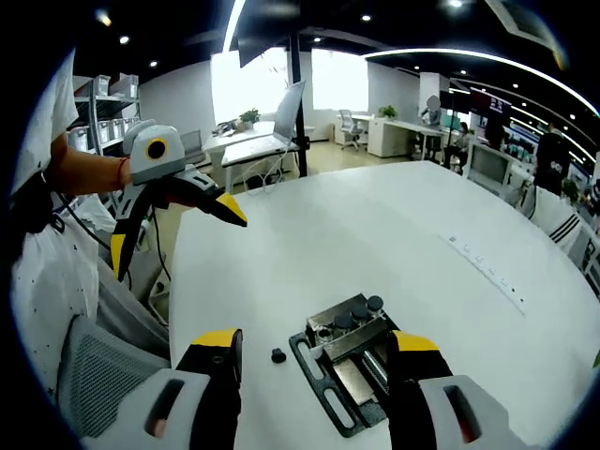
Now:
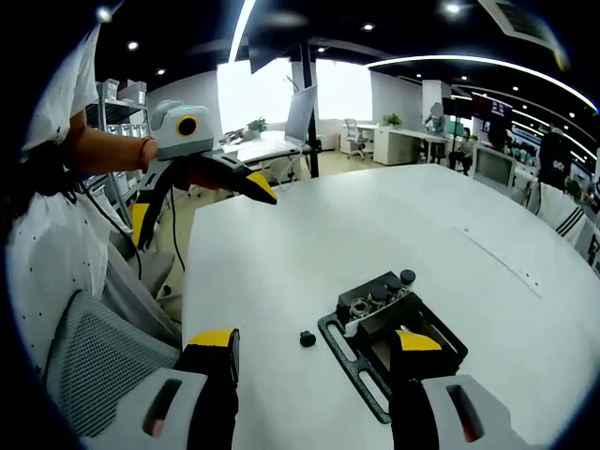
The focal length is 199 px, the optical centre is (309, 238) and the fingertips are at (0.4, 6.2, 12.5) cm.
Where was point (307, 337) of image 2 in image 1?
[278, 354]
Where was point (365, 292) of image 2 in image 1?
[331, 317]
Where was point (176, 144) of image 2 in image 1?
[148, 168]
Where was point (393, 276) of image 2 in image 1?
[361, 300]
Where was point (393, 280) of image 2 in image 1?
[359, 308]
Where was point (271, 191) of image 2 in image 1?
[241, 213]
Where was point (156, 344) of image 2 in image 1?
[147, 356]
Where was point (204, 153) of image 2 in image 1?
[177, 174]
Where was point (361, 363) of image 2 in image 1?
[326, 381]
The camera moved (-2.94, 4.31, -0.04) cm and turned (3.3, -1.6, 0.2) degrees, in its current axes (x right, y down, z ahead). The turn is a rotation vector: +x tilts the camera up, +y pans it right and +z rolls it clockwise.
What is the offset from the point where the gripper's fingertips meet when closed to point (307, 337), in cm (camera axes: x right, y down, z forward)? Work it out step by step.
In image 1: (278, 354)
Lens distortion: too large to triangulate
Depth ≈ 20.5 cm
Right of the camera ≈ -0.3 cm
Down from the camera ≈ 11.1 cm
From the fingertips = (right, down, depth) − fingertips = (-0.3, 11.1, 20.5) − (0.4, 6.2, 12.5) = (-0.7, 4.9, 8.0) cm
If I closed now, would that point be between the fingertips? no
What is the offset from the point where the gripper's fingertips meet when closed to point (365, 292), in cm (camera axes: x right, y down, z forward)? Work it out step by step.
In image 1: (331, 317)
Lens distortion: small
Corrected for the turn = (331, 317) rotated by (-3.3, 1.6, -0.2) degrees = (338, 331)
Disparity in y = 331 − 292 = 39 px
Pixels from centre = 331 − 238 = 93 px
Depth = (focal length × move down − pixels from centre × move ahead) / disparity = (199 × 4.31 − 93 × (-0.04)) / 39 = (857.69 − (-3.72)) / 39 = 861.41 / 39 = 22.1 cm
Right of the camera ≈ 6.5 cm
Down from the camera ≈ 6.2 cm
From the fingertips = (right, down, depth) − fingertips = (6.5, 6.2, 22.1) − (0.4, 6.2, 12.5) = (6.1, 0.0, 9.6) cm
If I closed now, would that point be between the fingertips? no
